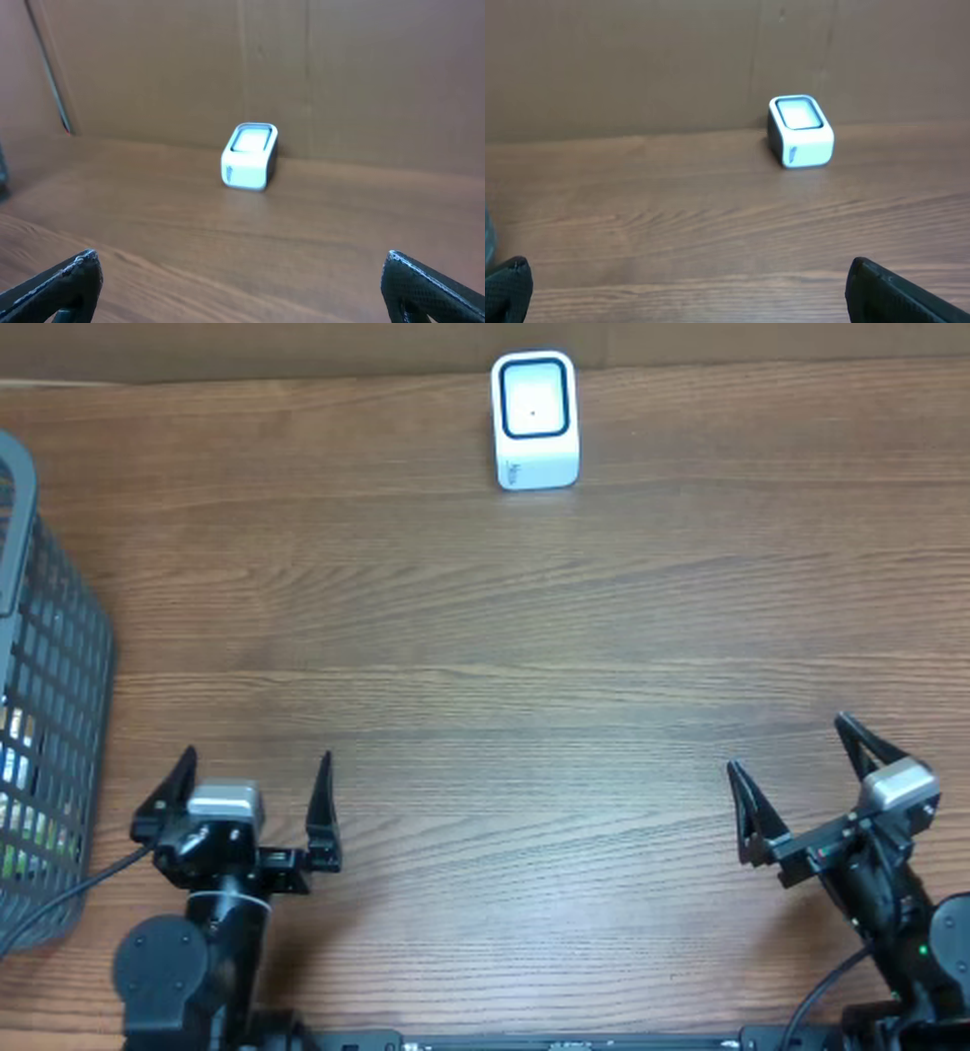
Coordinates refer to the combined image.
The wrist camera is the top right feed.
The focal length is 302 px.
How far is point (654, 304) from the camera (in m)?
0.329
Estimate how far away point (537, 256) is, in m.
0.390
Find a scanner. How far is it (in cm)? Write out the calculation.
Pixel: (800, 132)
Edges: (767, 131), (833, 131)
Size in pixels = 833 - 767 = 66 px
Physical size ≈ 11.4 cm
Distance from the camera = focal length · physical size / size in pixels = 302 · 11.4 / 66 = 52.2 cm
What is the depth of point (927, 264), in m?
0.359
